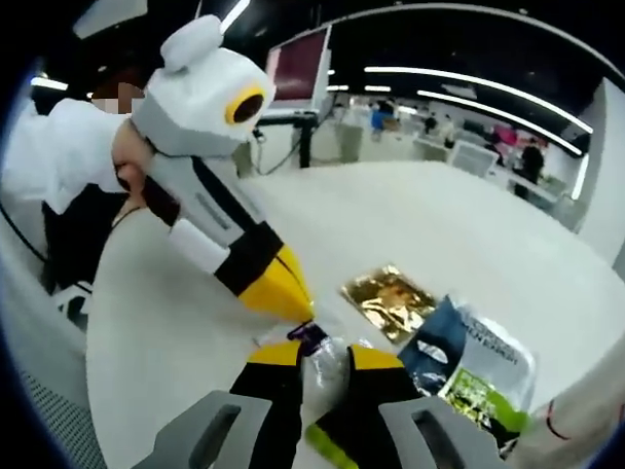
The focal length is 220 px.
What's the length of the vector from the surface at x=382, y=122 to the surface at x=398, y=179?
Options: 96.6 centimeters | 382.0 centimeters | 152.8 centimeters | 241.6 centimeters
241.6 centimeters

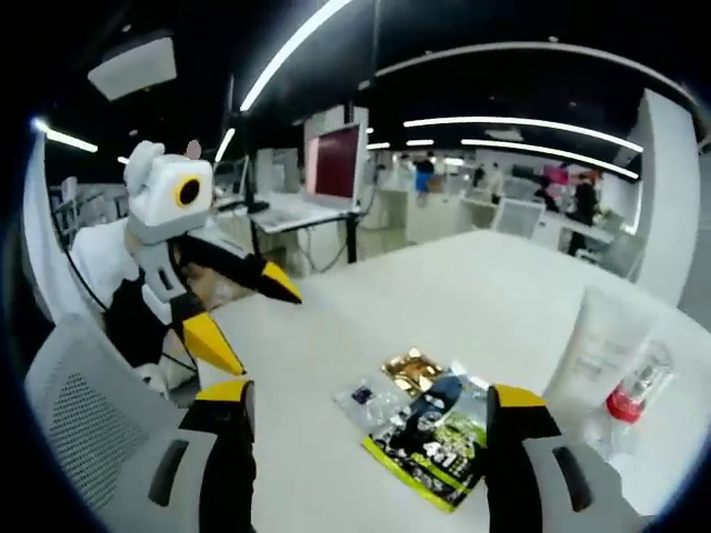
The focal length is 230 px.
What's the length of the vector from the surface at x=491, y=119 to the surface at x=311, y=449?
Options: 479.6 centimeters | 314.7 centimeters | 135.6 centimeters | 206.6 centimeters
479.6 centimeters

